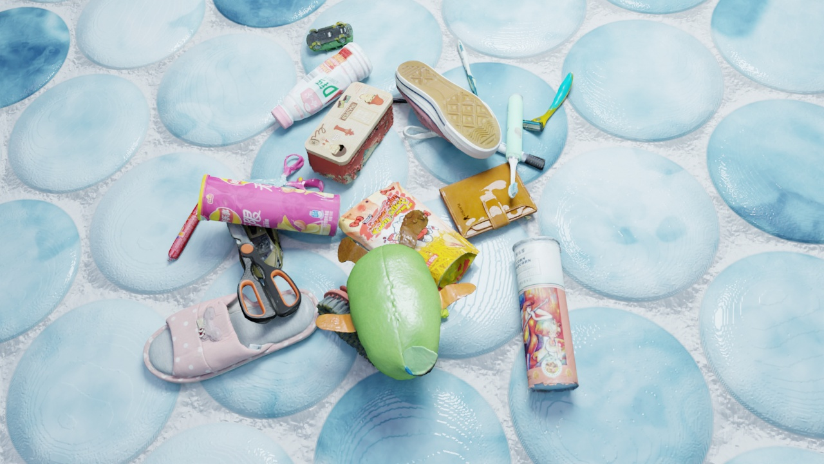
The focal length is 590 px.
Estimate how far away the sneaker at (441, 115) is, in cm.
99.7
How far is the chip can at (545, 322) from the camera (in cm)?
84.7
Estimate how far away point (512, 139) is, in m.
0.96
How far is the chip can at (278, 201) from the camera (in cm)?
92.5
